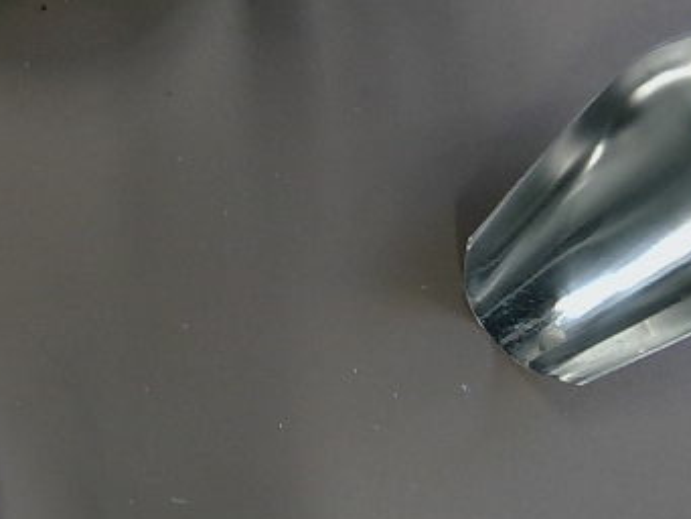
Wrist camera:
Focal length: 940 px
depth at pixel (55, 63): 15.4 inches
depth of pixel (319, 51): 15.3 inches
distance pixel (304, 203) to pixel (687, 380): 6.5 inches
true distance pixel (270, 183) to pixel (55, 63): 4.1 inches
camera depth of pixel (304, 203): 15.1 inches
